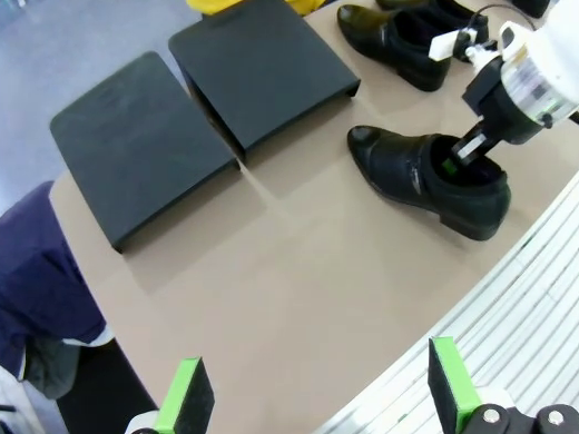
In the actual world, the purple cloth at pixel 16,275 is how far from the shoe at pixel 422,174? Answer in a sentence. Answer: The distance separating the purple cloth at pixel 16,275 and the shoe at pixel 422,174 is roughly 94.8 cm.
Compute the depth of the shoe at pixel 422,174 in camera coordinates. Answer in a sentence. Answer: The shoe at pixel 422,174 has a depth from the camera of 49.2 cm.
Work out whether the stand at pixel 212,107 or the purple cloth at pixel 16,275 is the more distant one. Answer in a sentence. Answer: As for the stand at pixel 212,107 and the purple cloth at pixel 16,275, the farther away is the purple cloth.
Depth to pixel 454,331, please. Tell me briefly. Answer: The camera is separated from pixel 454,331 by 62.1 cm.
Depth-wise, which is further back, pixel 316,75 or pixel 64,19? Answer in a sentence. Answer: Given pixel 316,75 and pixel 64,19, the farther one from the lens is pixel 64,19.
Estimate how far from the lens pixel 131,29 is. Tell me briefly. Answer: The camera is separated from pixel 131,29 by 238.0 cm.
I need the actual distance from the stand at pixel 212,107 to pixel 151,223, not the on-screen one. Answer in a sentence. Answer: As the crow flies, the stand at pixel 212,107 to pixel 151,223 is 19.8 cm.
